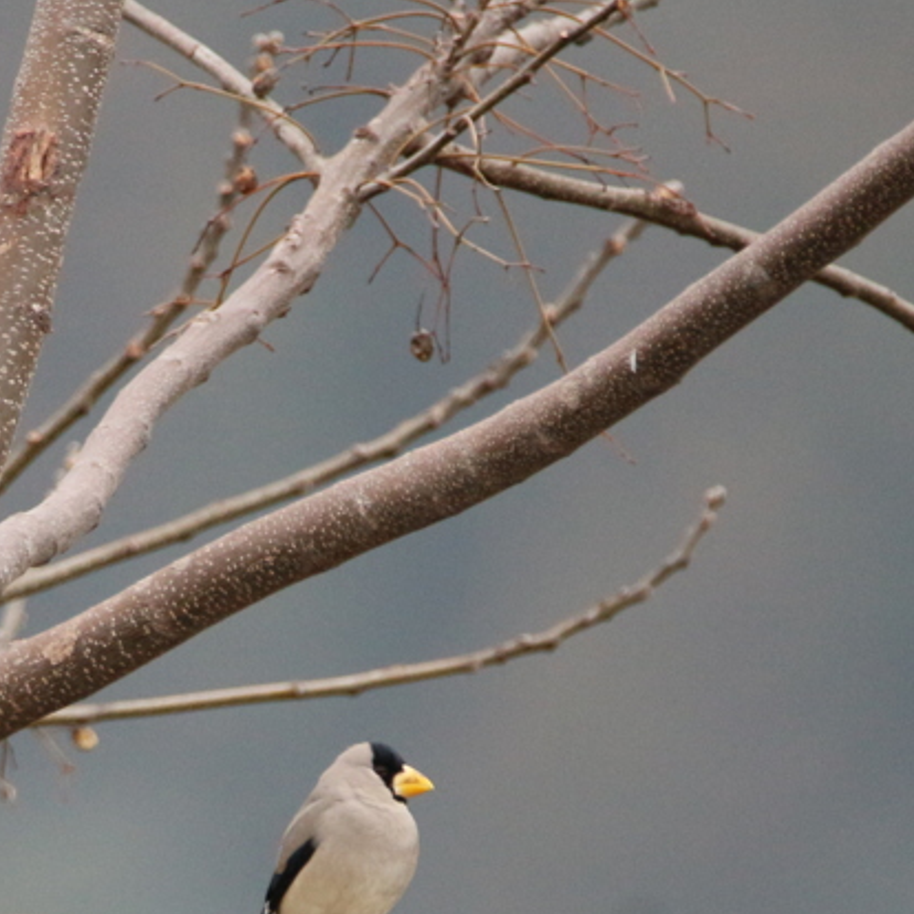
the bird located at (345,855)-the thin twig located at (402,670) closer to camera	the thin twig
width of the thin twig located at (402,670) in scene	0.01 m
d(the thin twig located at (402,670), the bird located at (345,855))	0.29 m
